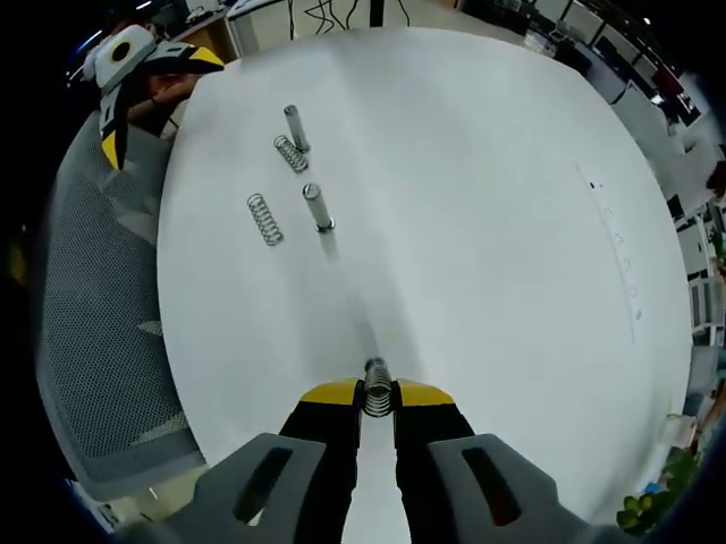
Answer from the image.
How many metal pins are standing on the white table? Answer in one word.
Two
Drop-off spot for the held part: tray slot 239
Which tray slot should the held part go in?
The held part should go in tray slot 239.
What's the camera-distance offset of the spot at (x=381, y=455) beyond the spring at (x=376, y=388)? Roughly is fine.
Approximately 5 cm
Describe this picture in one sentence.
A gripper with yellow-tipped fingers holds a spring above a white table where small metal parts are laid out, with another gripper visible at the upper left.
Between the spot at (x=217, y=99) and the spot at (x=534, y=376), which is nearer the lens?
The spot at (x=534, y=376)
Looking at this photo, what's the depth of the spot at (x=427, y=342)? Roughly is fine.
Approximately 18 cm
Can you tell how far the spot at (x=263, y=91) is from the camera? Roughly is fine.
Approximately 25 cm
